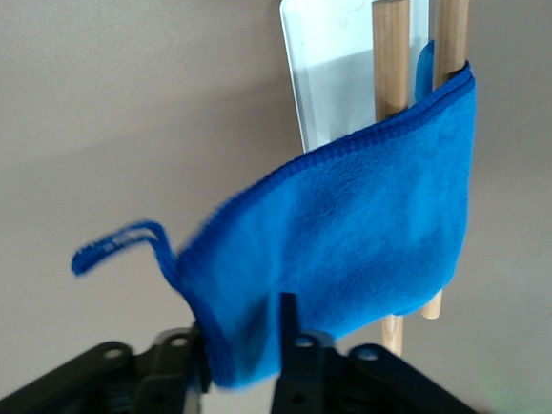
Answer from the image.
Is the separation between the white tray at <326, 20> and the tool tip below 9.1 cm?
no
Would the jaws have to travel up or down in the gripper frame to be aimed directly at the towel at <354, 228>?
up
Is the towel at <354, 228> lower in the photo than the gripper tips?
no
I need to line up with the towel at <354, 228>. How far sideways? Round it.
right: 5 cm
